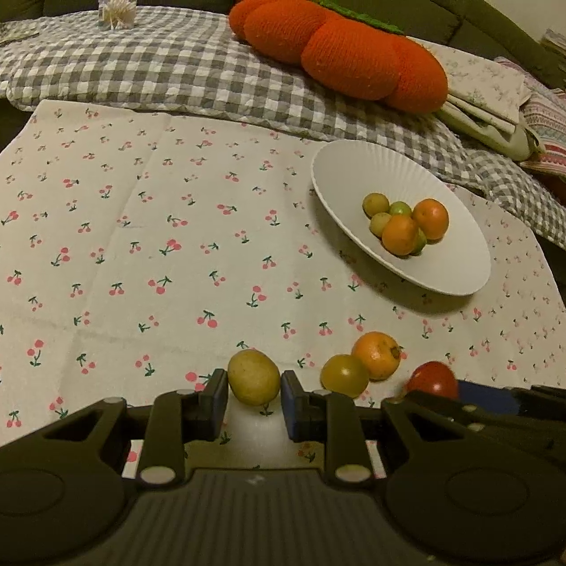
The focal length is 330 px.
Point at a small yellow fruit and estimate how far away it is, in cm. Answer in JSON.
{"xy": [254, 377], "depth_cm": 15.0}
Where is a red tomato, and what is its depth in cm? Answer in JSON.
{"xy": [433, 380], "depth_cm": 17.8}
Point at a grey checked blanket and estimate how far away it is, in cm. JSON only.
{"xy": [170, 67], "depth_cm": 34.1}
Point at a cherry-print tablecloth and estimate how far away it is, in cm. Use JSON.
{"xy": [126, 267], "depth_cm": 23.6}
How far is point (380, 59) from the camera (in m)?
0.323
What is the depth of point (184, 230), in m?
0.269
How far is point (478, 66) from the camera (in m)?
0.488
